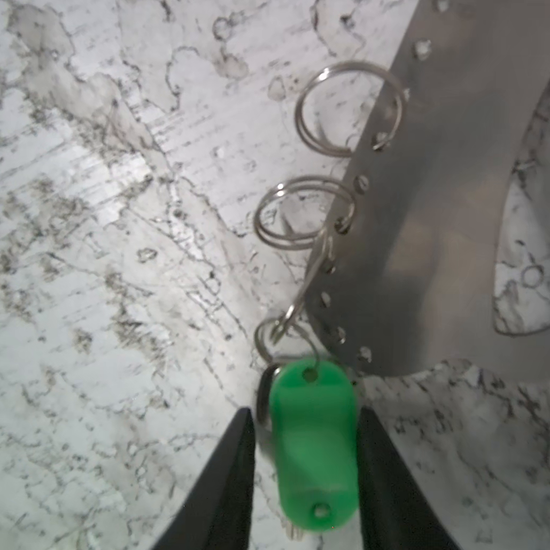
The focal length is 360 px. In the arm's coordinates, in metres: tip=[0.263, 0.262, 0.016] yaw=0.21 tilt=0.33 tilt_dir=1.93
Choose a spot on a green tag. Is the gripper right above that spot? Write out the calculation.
Green tag: pixel (313, 451)
Where the gripper would land: (302, 430)
Error right in the image ≈ 0.003 m
Error up in the image ≈ -0.002 m
Image right, in the arm's axes = (cos(yaw), sin(yaw)) = (cos(0.21), sin(0.21)) = (0.978, 0.208)
Image up, in the arm's axes = (-sin(yaw), cos(yaw)) = (-0.208, 0.978)
Move = error right × image right + error up × image up = 0.003 × (0.978, 0.208) + (-0.002) × (-0.208, 0.978) = (0.003, -0.001) m
Target = tip + move = (0.263, 0.262) + (0.003, -0.001) = (0.266, 0.261) m
Distance to move = √(0.003² + (-0.001)²) = 0.003 m
Lined up (within 0.02 m)? 0.003 < 0.02, so yes
